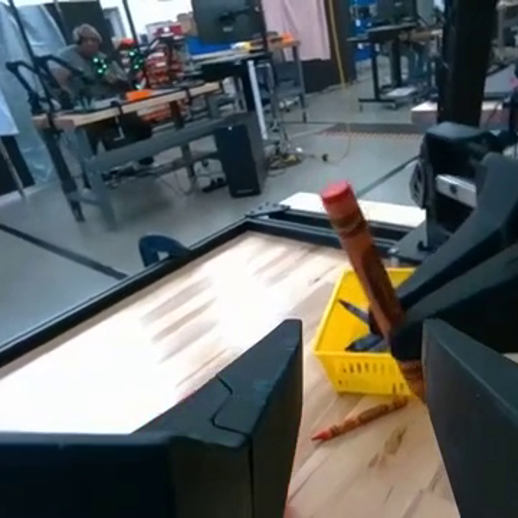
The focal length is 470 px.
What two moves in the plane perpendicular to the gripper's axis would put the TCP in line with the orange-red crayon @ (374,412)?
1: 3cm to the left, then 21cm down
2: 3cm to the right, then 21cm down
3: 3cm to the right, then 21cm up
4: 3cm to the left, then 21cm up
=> 2
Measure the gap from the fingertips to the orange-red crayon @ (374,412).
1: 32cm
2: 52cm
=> 1
